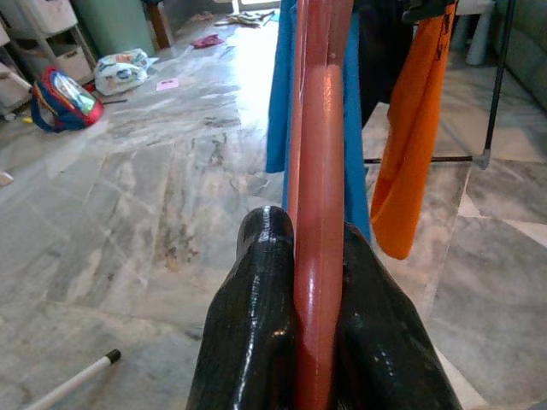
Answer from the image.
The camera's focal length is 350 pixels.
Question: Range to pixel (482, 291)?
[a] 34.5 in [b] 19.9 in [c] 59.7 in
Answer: [a] 34.5 in

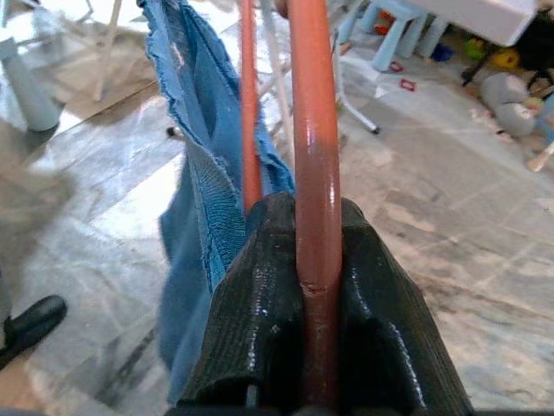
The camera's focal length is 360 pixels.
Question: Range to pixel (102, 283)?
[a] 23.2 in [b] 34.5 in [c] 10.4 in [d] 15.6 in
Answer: [b] 34.5 in

